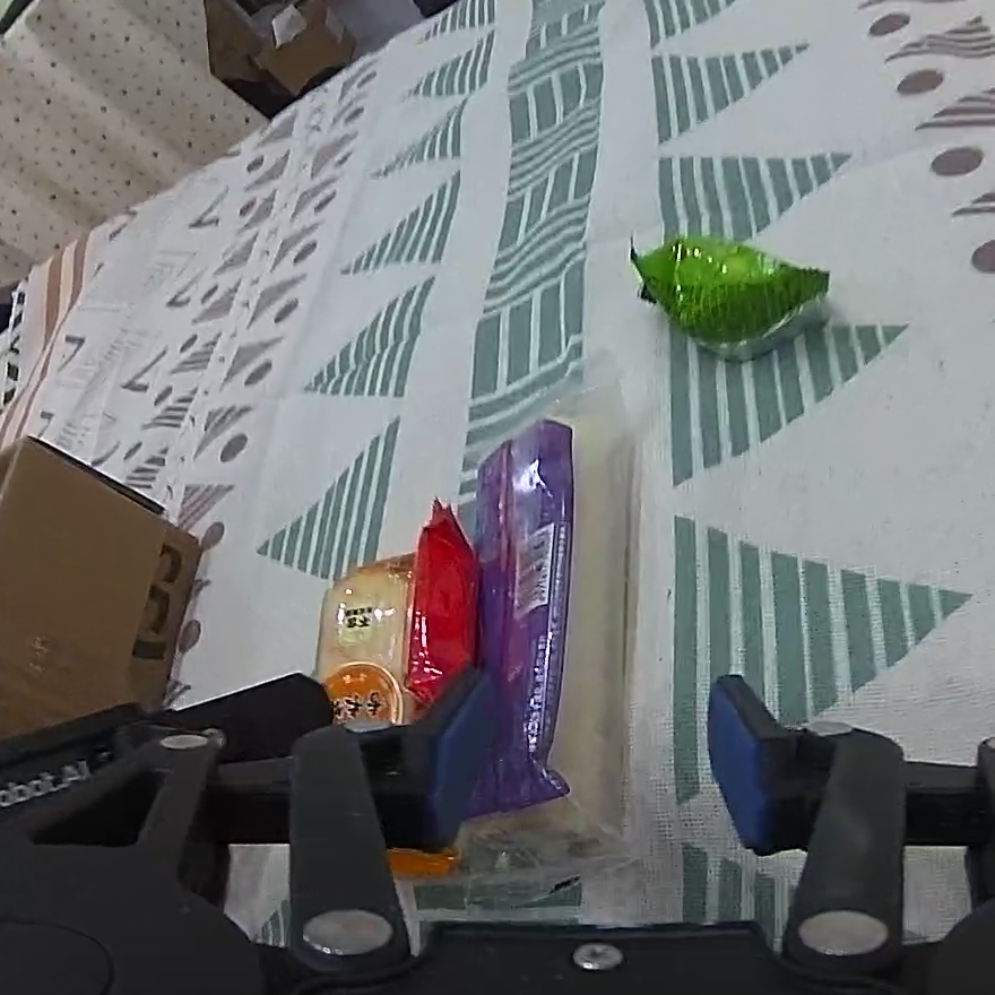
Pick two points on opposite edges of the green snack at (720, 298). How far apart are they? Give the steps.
Real size: about 3.1 cm
Endpoints: (705, 344), (739, 243)
Size in the image = sqrt((739 - 705)^2 + (344 - 243)^2) = 107 px
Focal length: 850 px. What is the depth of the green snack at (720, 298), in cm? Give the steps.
Depth = focal length * real size / size in the image = 850 * 3.1 / 107 = 24.6 cm
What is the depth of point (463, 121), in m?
0.44
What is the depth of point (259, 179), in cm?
58.1
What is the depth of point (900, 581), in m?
0.19
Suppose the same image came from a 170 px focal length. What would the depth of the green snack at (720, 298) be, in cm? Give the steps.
Depth = focal length * real size / size in the image = 170 * 3.1 / 107 = 4.9 cm
